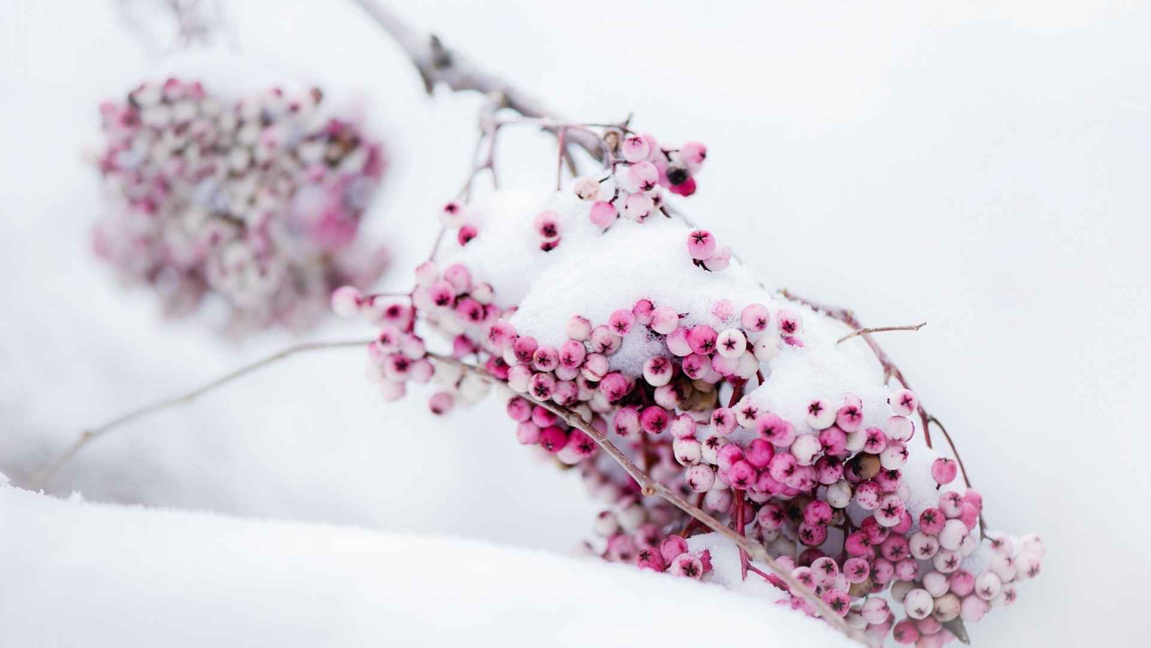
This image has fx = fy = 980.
- real length of the clump of snow at (659,279): 108 mm
- the blurred berry cluster at (236,201) aperture needed: 105 mm
- Euclidean distance the clump of snow at (659,279) to the thin twig at (670,498): 51 mm
